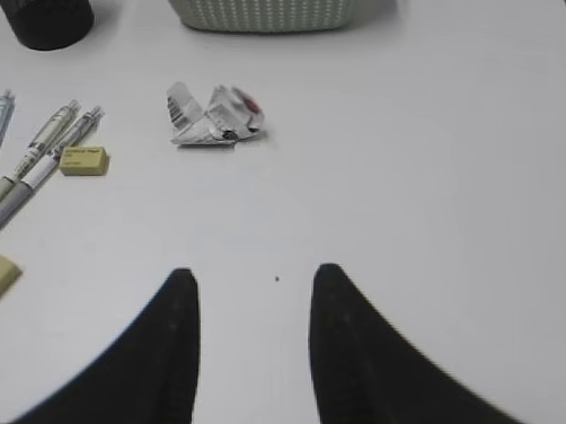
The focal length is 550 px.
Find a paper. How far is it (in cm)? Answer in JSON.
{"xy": [232, 120], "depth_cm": 42.8}
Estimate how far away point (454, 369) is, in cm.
32.9
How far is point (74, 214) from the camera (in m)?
0.405
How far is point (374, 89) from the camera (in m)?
0.464
